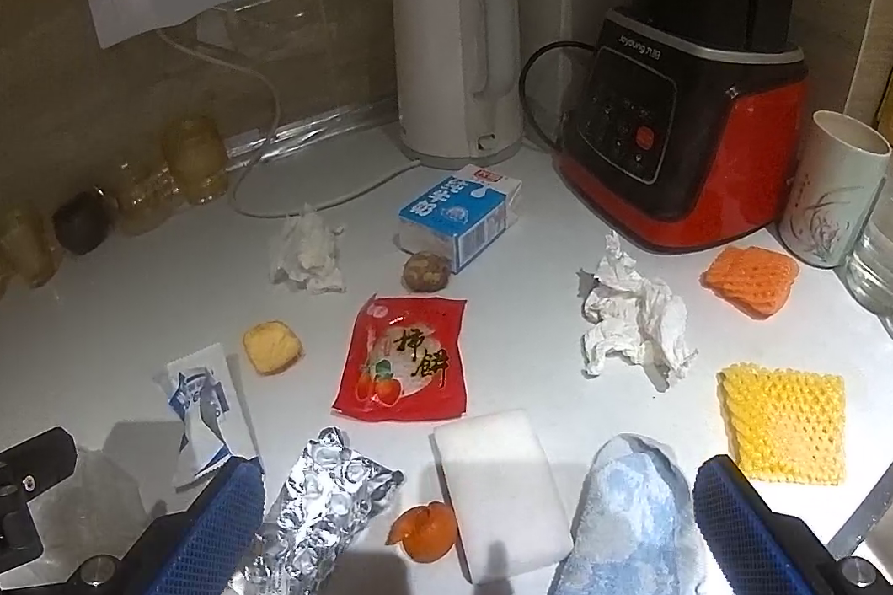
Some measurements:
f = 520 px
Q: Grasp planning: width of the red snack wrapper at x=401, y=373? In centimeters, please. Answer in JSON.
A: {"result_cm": 8.4}
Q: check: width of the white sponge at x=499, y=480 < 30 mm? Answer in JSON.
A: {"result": false}
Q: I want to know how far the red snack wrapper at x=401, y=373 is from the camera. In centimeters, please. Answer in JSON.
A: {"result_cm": 36.1}
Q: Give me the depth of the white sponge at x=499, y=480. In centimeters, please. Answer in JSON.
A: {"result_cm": 28.7}
